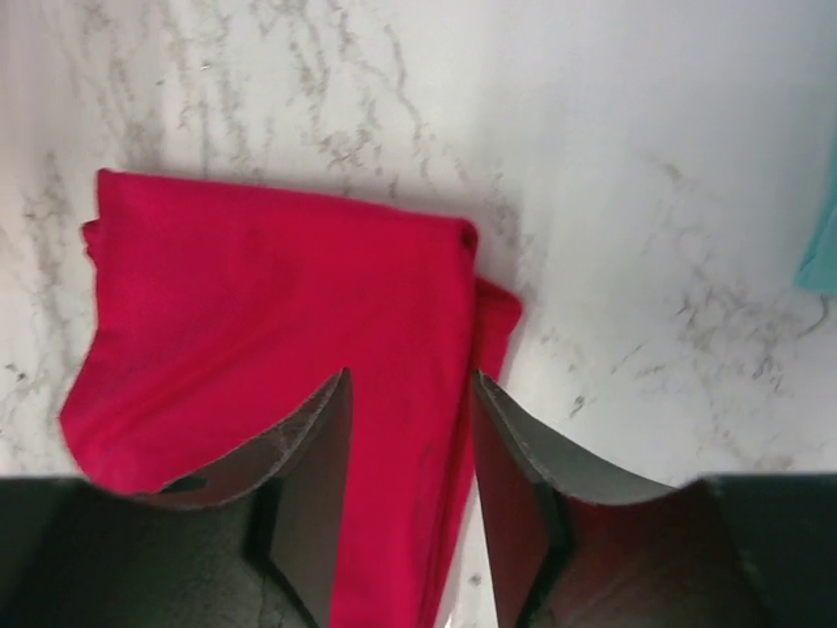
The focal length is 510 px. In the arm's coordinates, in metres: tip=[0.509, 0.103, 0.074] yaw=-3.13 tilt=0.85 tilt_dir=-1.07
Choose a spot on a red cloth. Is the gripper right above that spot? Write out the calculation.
Red cloth: at (239, 293)
Spot straight below the gripper: (470, 355)
Error right in the picture: about -0.115 m
Error up in the picture: about 0.019 m
Picture right, in the arm's axes = (cos(yaw), sin(yaw)) = (cos(-3.13), sin(-3.13)) = (-1.000, -0.012)
Picture up, in the arm's axes = (-sin(yaw), cos(yaw)) = (0.012, -1.000)
Move = error right * picture right + error up * picture up = -0.115 * (-1.000, -0.012) + 0.019 * (0.012, -1.000) = (0.115, -0.018) m
Target = tip + move = (0.509, 0.103) + (0.115, -0.018) = (0.624, 0.085) m
Length of the move = sqrt(0.115^2 + (-0.018)^2) = 0.116 m
Lined up (within 0.02 m)? 0.116 >= 0.02, so no
